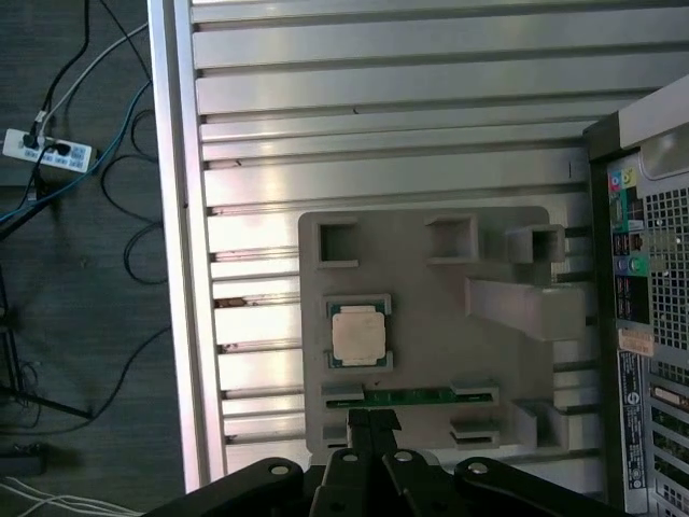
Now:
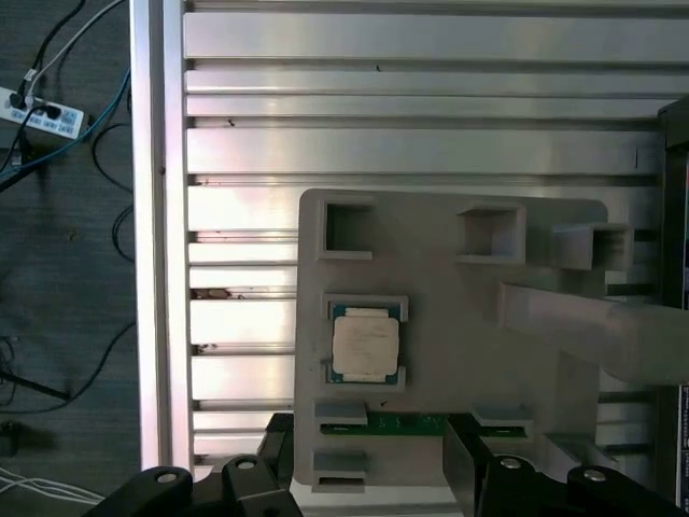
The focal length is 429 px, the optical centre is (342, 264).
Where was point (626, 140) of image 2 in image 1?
[561, 155]
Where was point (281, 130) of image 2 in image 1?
[281, 166]
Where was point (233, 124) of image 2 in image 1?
[240, 164]
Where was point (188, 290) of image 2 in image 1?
[212, 301]
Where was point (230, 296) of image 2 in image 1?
[246, 304]
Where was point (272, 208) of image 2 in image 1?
[277, 229]
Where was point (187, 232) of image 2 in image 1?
[209, 253]
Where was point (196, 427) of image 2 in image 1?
[225, 412]
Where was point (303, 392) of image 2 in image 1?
[310, 378]
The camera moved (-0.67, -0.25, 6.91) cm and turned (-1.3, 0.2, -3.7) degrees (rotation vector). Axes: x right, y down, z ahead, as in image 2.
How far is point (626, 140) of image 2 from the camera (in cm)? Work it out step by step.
In image 1: (561, 155)
Lens distortion: small
With the camera's turn undone = (561, 155) rotated by (1.3, -0.2, 3.7) degrees = (567, 159)
Shift in x = 567 - 626 = -59 px
Pixels from centre = 567 - 342 = 225 px
Depth = (focal length · move right - pixels from centre · move ahead) / shift = (429 · (-0.67) - 225 · 6.91) / (-59) = (-287.43 - 1554.75) / (-59) = -1842.18 / (-59) = 31.2 cm
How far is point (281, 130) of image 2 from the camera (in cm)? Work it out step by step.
In image 1: (281, 166)
Lens distortion: small
With the camera's turn undone = (281, 166) rotated by (1.3, -0.2, 3.7) degrees = (286, 152)
Shift in y = 152 - 130 = 22 px
Pixels from centre = 152 - 264 = -112 px
Depth = (focal length · move down - pixels from centre · move ahead) / shift = (429 · (-0.25) - (-112) · 6.91) / 22 = (-107.25 - (-773.92)) / 22 = 666.67 / 22 = 30.3 cm
